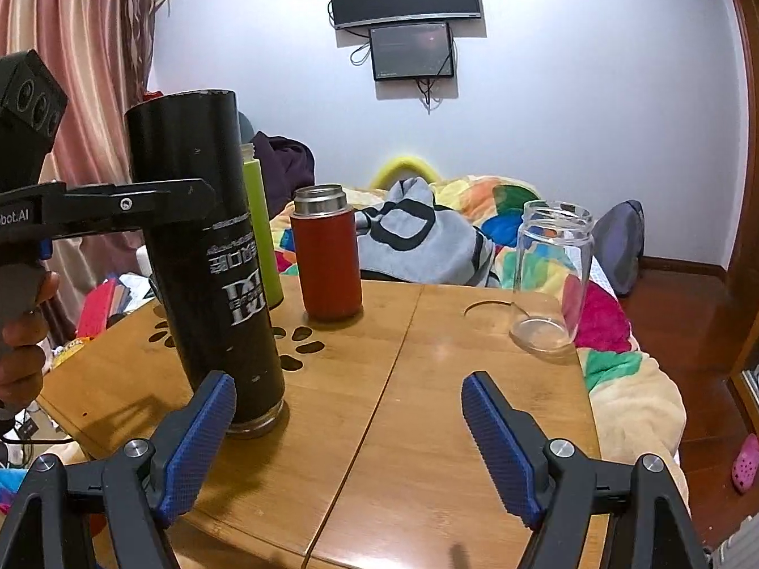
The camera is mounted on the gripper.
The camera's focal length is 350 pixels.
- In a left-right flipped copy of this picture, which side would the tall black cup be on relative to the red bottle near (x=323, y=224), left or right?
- Right.
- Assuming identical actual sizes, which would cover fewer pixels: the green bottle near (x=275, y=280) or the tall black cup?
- The green bottle.
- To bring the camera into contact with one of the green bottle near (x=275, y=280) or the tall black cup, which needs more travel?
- The green bottle.
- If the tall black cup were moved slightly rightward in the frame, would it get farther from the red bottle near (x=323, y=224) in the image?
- No.
